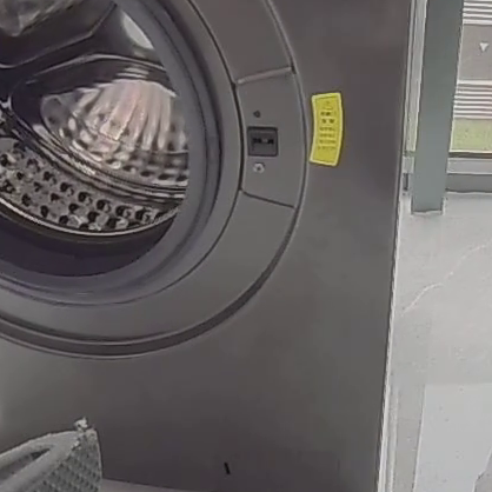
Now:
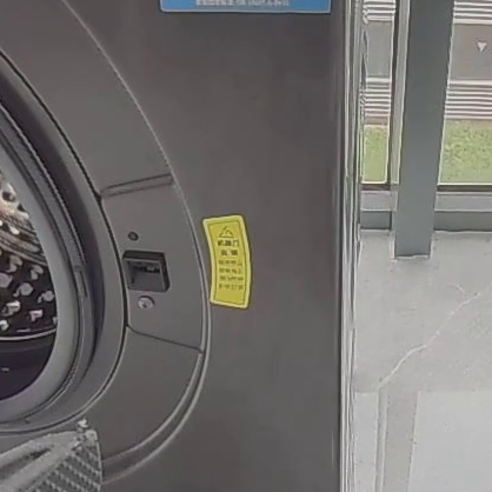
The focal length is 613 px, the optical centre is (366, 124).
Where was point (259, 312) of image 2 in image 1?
[343, 172]
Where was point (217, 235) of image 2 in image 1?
[320, 107]
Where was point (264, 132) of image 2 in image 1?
[359, 33]
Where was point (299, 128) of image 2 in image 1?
[383, 30]
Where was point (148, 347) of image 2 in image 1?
[256, 206]
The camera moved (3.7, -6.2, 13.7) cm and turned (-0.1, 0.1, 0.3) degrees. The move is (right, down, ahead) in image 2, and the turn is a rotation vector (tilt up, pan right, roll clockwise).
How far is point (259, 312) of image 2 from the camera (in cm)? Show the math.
In image 1: (343, 172)
Lens distortion: too large to triangulate
Depth by eye: about 29.6 cm
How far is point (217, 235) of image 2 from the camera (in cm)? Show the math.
In image 1: (320, 107)
Lens distortion: small
Corrected for the turn = (320, 107) rotated by (0.1, -0.1, -0.3) degrees = (319, 106)
Shift in y = 106 - 235 = -129 px
Pixels from centre = 106 - 124 = -18 px
Depth = (focal length * move down - pixels from centre * move ahead) / shift = (613 * (-6.2) - (-18) * 13.7) / (-129) = (-3800.6 - (-246.6)) / (-129) = -3554 / (-129) = 27.6 cm
